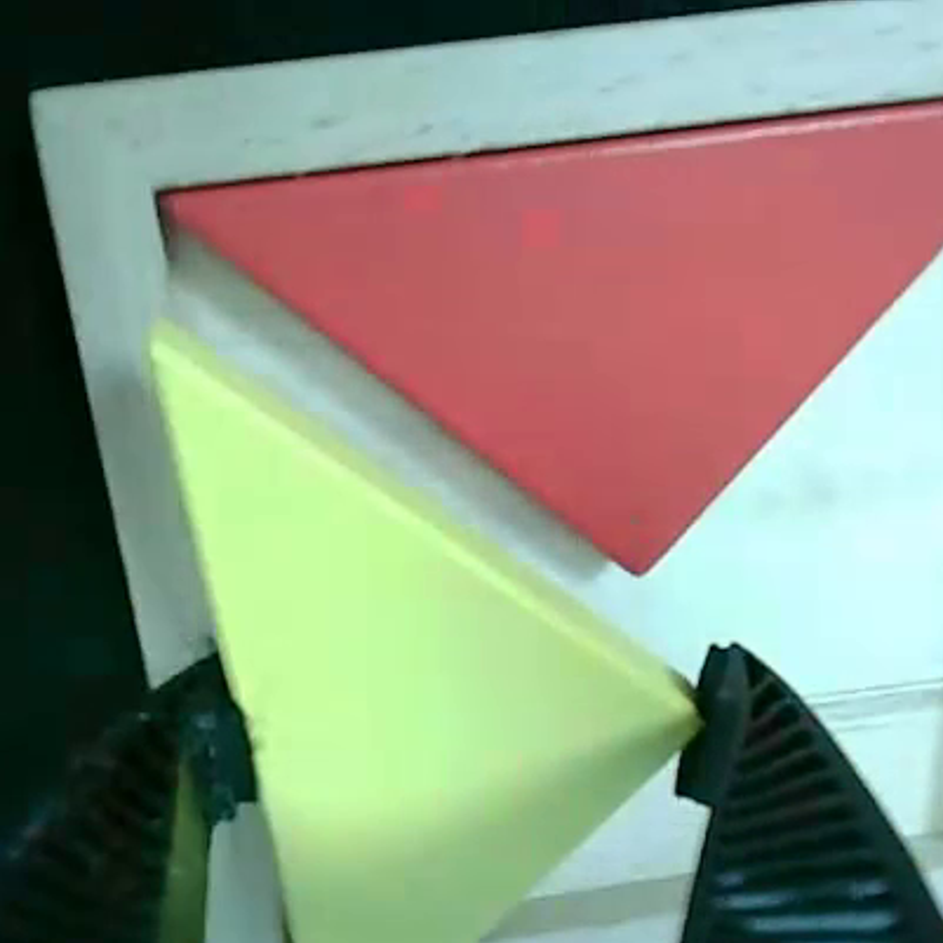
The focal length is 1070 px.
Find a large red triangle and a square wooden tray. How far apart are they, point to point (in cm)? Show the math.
Large red triangle: pixel (640, 328), depth ≈ 12.6 cm
Square wooden tray: pixel (99, 351), depth ≈ 11.8 cm
Difference in the image plane ≈ 6.2 cm
Depth difference = 12.6 - 11.8 = 0.8 cm
Distance = sqrt(difference in the image plane^2 + depth difference^2) = sqrt(6.2^2 + 0.8^2) = 6.3 cm
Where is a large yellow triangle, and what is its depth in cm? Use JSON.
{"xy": [382, 751], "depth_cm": 11.5}
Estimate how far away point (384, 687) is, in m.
0.113
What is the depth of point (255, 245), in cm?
11.6
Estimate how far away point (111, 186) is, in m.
0.112
